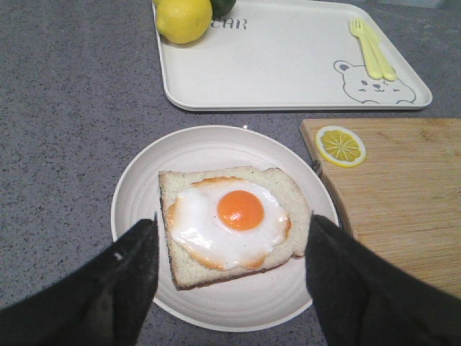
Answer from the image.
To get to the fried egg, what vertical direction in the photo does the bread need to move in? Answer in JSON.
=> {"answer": "up"}
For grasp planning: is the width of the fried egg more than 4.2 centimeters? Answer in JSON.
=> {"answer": true}
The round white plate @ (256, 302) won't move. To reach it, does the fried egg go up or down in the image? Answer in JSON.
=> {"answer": "down"}
